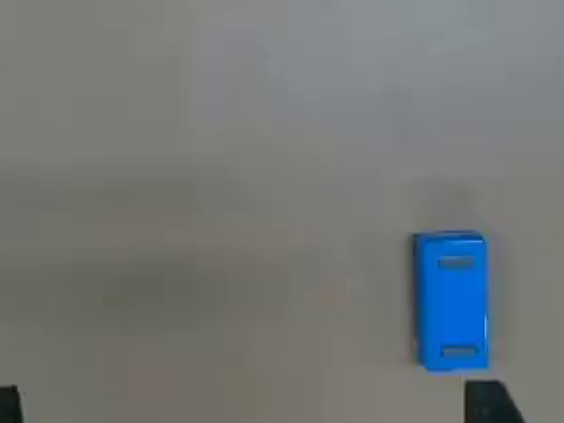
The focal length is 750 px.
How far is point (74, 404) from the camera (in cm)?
63.1
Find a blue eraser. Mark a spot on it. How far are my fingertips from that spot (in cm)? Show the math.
Where the fingertips would meet: pixel (250, 387), depth ≈ 15.6 cm
Blue eraser: pixel (450, 260), depth ≈ 59.6 cm
Ahead = object depth − fingertip depth = 59.6 − 15.6 = 44.0 cm
Right of the fingertips ≈ 13.5 cm
Down from the fingertips ≈ 5.4 cm
Total distance = √(ahead² + right² + down²) = √(44.0² + 13.5² + 5.4²) = 46.3 cm
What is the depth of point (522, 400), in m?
0.635
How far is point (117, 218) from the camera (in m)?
0.623
